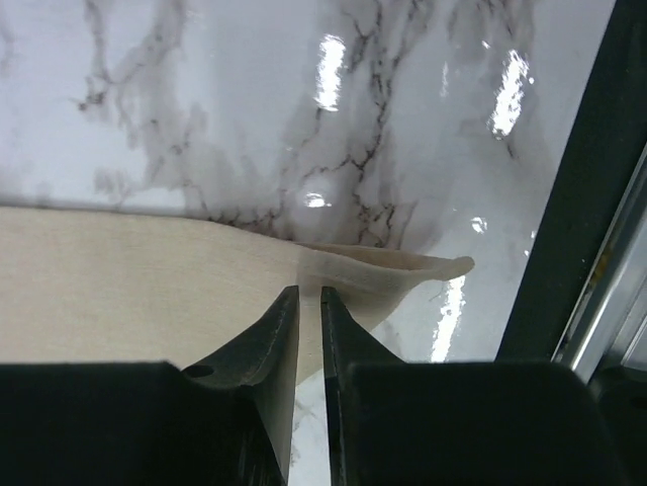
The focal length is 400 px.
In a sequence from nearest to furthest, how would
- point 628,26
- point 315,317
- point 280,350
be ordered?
point 280,350 < point 628,26 < point 315,317

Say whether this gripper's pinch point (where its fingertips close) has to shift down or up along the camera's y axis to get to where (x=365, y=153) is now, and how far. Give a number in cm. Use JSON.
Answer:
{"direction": "up", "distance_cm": 5.6}

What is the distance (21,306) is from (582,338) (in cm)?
29.1

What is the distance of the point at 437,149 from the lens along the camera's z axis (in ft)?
0.506

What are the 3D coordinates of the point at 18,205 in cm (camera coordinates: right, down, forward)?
(-15.6, -2.0, 19.9)

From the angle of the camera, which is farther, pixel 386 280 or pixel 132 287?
pixel 132 287

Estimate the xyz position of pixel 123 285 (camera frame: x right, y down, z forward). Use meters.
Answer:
(-0.106, 0.021, 0.206)

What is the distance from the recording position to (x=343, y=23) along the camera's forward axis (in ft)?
0.473

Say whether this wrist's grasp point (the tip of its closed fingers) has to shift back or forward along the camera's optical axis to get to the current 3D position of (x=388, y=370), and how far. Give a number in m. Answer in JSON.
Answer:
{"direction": "back", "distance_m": 0.115}

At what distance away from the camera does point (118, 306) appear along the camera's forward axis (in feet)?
0.696

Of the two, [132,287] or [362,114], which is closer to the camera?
[362,114]

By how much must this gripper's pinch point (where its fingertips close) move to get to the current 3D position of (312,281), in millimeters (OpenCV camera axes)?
(0, -3, 27)

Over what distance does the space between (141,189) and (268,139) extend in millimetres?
68

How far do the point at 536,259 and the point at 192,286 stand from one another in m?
0.160

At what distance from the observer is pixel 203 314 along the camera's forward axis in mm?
204

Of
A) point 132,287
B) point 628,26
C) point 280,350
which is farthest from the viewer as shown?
point 132,287

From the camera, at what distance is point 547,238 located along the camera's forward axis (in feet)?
0.537

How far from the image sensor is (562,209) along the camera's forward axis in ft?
0.518

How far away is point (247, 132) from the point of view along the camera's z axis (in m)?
0.165

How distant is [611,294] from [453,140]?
9.3 centimetres

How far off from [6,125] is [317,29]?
0.154m

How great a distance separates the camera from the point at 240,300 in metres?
0.196

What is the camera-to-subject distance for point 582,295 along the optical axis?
0.563ft

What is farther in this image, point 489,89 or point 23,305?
point 23,305

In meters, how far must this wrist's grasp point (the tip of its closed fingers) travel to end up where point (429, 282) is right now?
0.058

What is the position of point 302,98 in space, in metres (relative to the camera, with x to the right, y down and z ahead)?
(-0.009, -0.058, 0.156)
